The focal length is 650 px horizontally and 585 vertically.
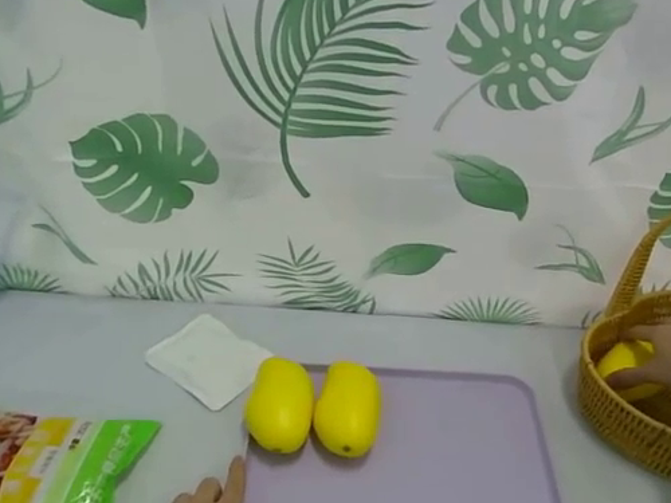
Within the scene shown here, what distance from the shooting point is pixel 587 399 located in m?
0.67

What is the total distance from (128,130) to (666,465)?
63.9 centimetres

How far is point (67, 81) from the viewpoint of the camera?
23.15 inches

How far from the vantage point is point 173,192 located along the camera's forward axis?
704 mm

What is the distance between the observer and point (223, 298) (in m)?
0.82

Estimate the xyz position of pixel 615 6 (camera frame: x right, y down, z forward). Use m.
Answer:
(0.226, -0.219, 0.509)

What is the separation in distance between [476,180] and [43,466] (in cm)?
49.5

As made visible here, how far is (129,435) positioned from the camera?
639 millimetres

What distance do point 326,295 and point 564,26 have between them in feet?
1.44

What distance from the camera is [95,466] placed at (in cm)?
60.5

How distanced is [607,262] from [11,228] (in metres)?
0.67

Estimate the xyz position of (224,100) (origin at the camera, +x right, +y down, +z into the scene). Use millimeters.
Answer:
(-105, -159, 615)

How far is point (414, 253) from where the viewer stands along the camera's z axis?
738mm

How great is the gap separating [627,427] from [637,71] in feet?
1.22

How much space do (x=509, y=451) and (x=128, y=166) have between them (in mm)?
500

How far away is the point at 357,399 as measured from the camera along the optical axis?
654mm

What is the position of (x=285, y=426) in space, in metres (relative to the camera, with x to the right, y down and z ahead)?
(-0.047, 0.184, 0.620)

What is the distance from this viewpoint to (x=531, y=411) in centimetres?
68.8
